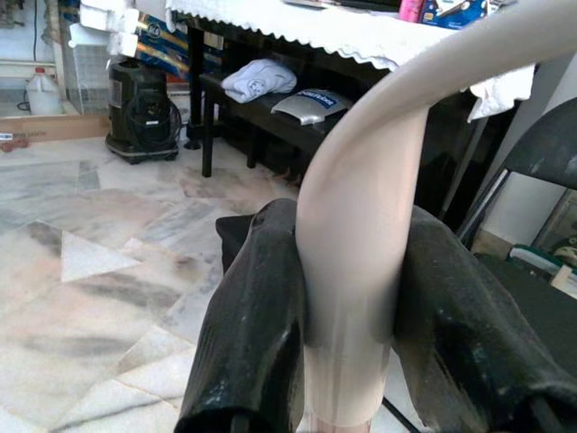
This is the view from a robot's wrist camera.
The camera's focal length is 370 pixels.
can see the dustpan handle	1
